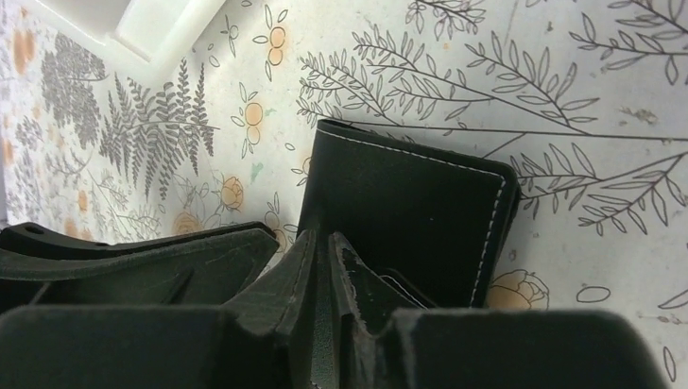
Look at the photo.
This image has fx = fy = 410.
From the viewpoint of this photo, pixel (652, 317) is 11 centimeters away.
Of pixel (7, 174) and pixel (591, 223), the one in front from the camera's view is pixel (591, 223).
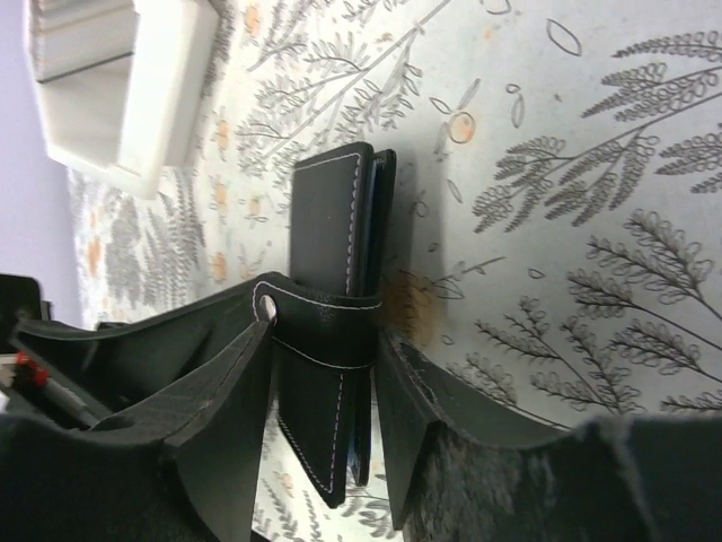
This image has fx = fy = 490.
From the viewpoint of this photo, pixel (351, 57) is 18 centimeters away.
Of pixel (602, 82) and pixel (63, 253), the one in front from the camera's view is pixel (602, 82).
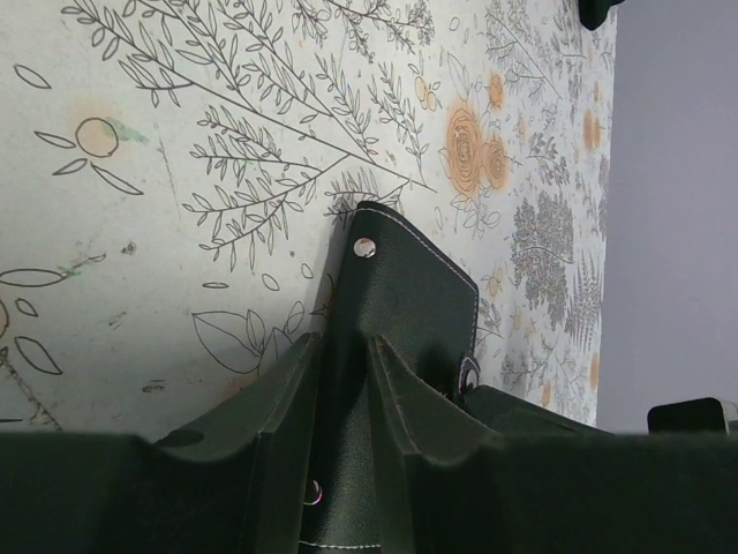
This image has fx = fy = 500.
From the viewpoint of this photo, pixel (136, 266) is 10 centimeters away.
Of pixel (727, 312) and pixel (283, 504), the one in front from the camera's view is pixel (283, 504).
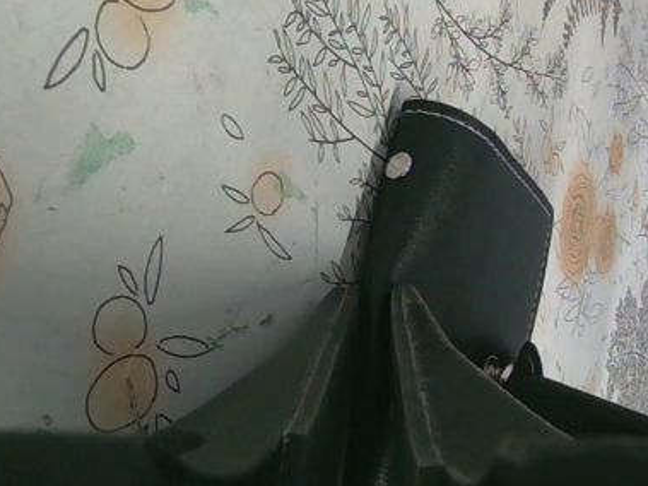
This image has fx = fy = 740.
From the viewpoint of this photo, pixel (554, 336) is 26 centimeters away.
